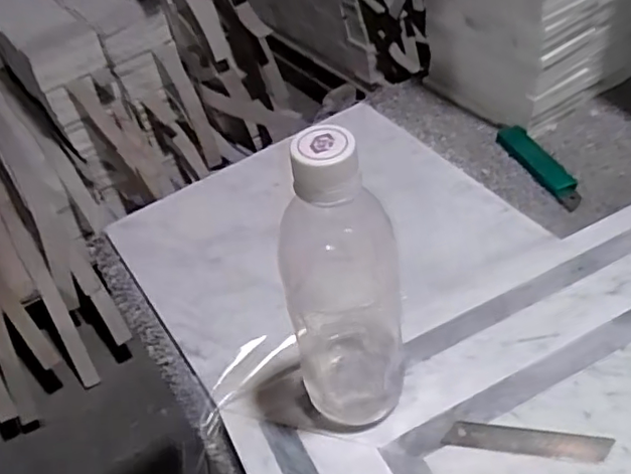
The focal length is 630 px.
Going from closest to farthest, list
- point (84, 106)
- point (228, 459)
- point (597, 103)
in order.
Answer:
point (228, 459), point (597, 103), point (84, 106)

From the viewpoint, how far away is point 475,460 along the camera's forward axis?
380 millimetres

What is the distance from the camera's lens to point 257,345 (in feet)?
1.563

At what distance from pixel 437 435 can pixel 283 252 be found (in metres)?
0.167

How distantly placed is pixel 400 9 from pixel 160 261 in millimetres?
1330

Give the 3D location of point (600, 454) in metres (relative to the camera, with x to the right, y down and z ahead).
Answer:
(0.175, 0.134, 0.373)

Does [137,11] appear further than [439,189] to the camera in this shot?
Yes

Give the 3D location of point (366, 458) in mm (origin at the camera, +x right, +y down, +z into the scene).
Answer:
(33, 141, 391)

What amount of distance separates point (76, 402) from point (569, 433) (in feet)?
4.480

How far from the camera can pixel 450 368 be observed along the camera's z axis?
1.417ft

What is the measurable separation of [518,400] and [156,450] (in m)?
1.136

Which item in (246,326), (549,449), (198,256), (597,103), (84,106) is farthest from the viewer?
(84,106)

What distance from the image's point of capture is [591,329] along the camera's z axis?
44.1 centimetres

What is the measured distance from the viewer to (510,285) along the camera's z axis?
0.484 m

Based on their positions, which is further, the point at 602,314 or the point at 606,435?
the point at 602,314

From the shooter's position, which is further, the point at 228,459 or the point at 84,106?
the point at 84,106

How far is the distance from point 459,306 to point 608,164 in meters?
0.245

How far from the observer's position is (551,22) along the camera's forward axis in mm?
559

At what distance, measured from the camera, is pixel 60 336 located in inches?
59.64

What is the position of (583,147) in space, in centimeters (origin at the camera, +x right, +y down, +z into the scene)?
(26.8, -8.9, 62.7)

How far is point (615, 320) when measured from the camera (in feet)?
1.456

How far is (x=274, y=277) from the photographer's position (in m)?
0.524

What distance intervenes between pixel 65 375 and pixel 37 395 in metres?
0.074
